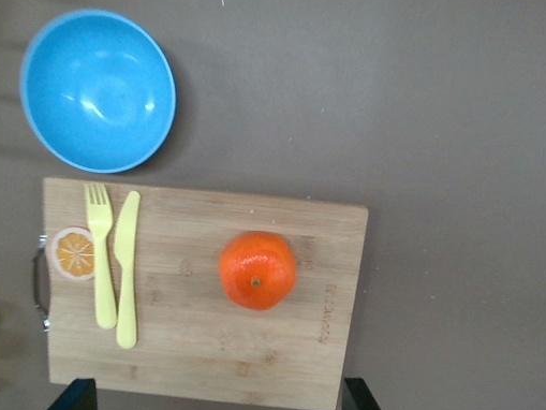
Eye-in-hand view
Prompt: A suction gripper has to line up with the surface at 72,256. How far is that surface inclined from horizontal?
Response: 3 degrees

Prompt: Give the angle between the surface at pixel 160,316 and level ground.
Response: 0 degrees

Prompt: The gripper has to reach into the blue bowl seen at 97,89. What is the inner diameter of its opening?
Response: 12 cm

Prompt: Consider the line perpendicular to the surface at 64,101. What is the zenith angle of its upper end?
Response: 43 degrees

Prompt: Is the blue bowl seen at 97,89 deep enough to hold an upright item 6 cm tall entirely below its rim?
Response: No

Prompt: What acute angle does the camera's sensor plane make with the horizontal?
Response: 10 degrees

